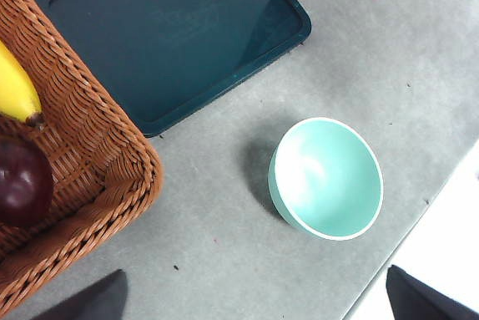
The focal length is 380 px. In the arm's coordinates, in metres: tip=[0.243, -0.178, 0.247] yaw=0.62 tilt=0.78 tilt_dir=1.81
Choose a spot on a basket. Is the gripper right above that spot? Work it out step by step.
Basket: pixel (94, 178)
Where the gripper would land: (169, 308)
Gap right in the image ≈ -0.072 m
Gap up in the image ≈ 0.103 m
Image right, in the arm's axes = (cos(yaw), sin(yaw)) = (cos(0.62), sin(0.62)) = (0.814, 0.581)
Image up, in the arm's axes = (-sin(yaw), cos(yaw)) = (-0.581, 0.814)
Move = gap right × image right + gap up × image up = -0.072 × (0.814, 0.581) + 0.103 × (-0.581, 0.814) = (-0.118, 0.042) m
Target = tip + move = (0.243, -0.178) + (-0.118, 0.042) = (0.125, -0.136) m
Length of the move = √((-0.118)² + 0.042²) = 0.125 m
Lined up (within 0.02 m)? 0.125 ≥ 0.02, so no
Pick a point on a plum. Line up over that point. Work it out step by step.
Plum: pixel (14, 182)
Where the gripper would land: (169, 308)
Gap right in the image ≈ -0.113 m
Gap up in the image ≈ 0.073 m
Image right, in the arm's axes = (cos(yaw), sin(yaw)) = (cos(0.62), sin(0.62)) = (0.814, 0.581)
Image up, in the arm's axes = (-sin(yaw), cos(yaw)) = (-0.581, 0.814)
Move = gap right × image right + gap up × image up = -0.113 × (0.814, 0.581) + 0.073 × (-0.581, 0.814) = (-0.134, -0.006) m
Target = tip + move = (0.243, -0.178) + (-0.134, -0.006) = (0.109, -0.184) m
Length of the move = √((-0.134)² + (-0.006)²) = 0.134 m
Already lined up (within 0.02 m)? 0.134 ≥ 0.02, so no
